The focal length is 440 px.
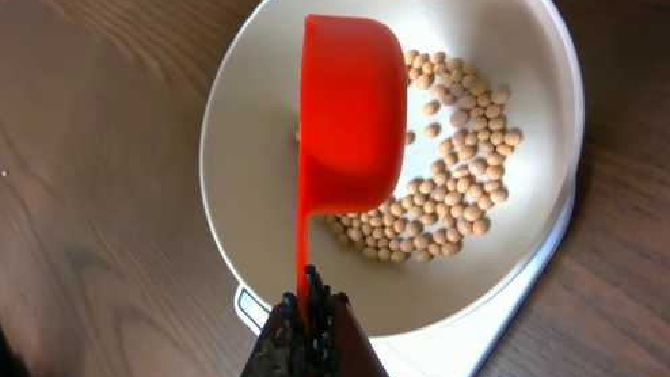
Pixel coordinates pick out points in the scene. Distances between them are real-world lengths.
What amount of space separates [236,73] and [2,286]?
515mm

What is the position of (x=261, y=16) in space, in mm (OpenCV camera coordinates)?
(-36, -84, 212)

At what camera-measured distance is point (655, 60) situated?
0.22 meters

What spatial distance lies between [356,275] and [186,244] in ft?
0.64

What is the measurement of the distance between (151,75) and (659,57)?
1.273ft

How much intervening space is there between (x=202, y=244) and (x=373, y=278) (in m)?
0.18

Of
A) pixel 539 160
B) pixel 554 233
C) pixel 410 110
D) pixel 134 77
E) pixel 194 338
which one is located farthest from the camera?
pixel 134 77

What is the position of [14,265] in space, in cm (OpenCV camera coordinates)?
(-40.0, 9.6, 51.6)

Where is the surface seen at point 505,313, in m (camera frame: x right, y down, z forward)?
(0.081, 0.060, 0.219)

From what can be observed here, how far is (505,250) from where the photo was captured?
0.18 meters

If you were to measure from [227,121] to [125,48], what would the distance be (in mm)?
293

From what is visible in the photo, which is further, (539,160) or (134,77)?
(134,77)

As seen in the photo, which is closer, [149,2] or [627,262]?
[627,262]

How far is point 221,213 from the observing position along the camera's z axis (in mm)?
218

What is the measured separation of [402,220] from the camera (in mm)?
225

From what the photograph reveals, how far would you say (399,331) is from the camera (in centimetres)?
16.2

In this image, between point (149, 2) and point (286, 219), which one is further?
point (149, 2)

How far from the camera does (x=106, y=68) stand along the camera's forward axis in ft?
1.50

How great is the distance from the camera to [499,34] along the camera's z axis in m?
0.19

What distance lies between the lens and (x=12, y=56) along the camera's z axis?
58.8 cm

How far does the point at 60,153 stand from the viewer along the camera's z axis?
48.7cm

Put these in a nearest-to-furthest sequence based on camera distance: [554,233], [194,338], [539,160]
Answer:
1. [539,160]
2. [554,233]
3. [194,338]

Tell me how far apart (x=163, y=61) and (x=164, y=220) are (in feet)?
0.50
